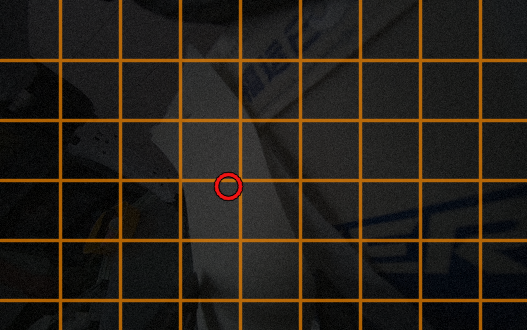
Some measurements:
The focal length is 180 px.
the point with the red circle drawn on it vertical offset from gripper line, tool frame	Up 2 inches.
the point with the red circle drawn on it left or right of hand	Left.
